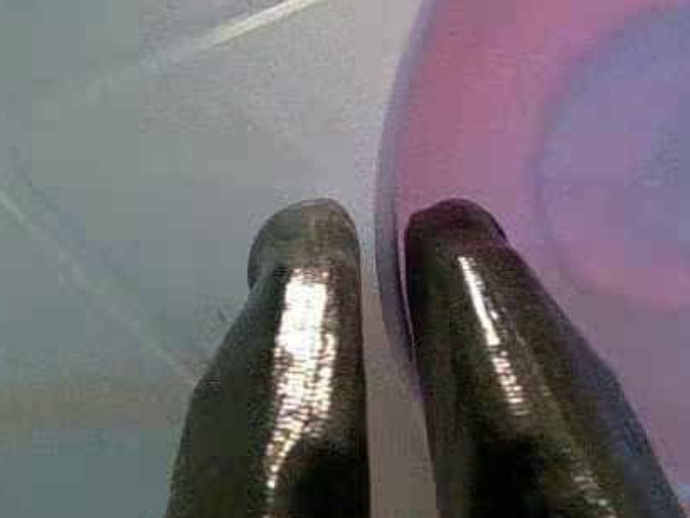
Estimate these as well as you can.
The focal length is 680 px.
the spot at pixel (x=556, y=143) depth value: 12.6 cm
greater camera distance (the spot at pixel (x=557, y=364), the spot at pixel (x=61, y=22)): the spot at pixel (x=61, y=22)
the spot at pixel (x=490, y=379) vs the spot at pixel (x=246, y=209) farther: the spot at pixel (x=246, y=209)
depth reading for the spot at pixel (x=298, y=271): 7.4 cm
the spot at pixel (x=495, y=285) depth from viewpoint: 7.2 cm
